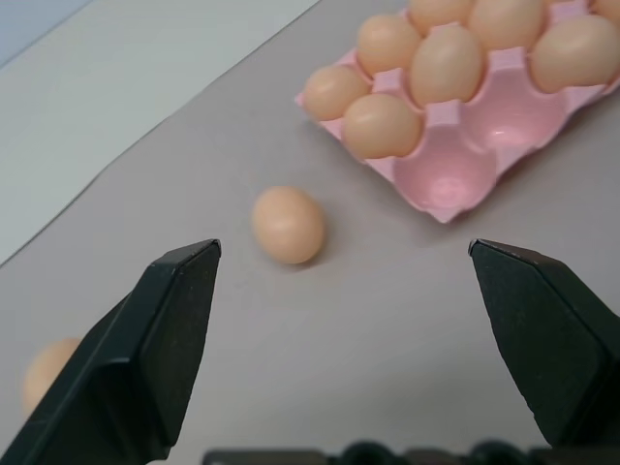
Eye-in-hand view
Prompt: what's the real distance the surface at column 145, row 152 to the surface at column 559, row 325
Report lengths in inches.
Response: I get 13.0 in.

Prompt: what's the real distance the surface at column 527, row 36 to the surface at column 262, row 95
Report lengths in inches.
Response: I get 7.6 in.

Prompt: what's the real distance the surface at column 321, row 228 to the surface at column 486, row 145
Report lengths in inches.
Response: I get 4.1 in.

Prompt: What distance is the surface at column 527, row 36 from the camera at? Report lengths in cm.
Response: About 21.1 cm from the camera.

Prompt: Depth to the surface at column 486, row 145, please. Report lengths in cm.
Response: It's 21.0 cm away.

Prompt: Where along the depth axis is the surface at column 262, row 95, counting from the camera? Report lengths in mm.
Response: The surface at column 262, row 95 sits about 314 mm away.

